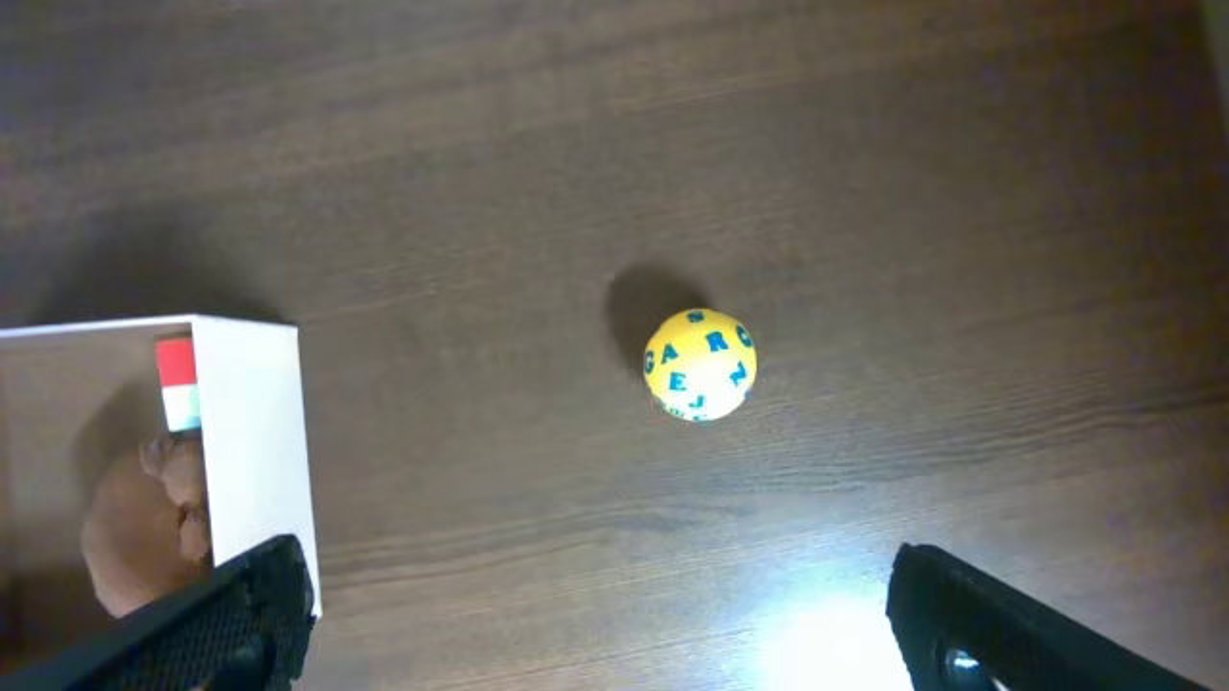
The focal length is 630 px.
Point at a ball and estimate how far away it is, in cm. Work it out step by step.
Pixel: (701, 363)
Edge pixels: (644, 364), (757, 364)
Apparent span = 757 - 644 = 113 px
True span ≈ 6.4 cm
Distance = focal length * true span / apparent span = 630 * 6.4 / 113 = 35.7 cm
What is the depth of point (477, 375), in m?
0.402
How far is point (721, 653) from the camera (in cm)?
40.2
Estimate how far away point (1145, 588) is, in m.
0.414
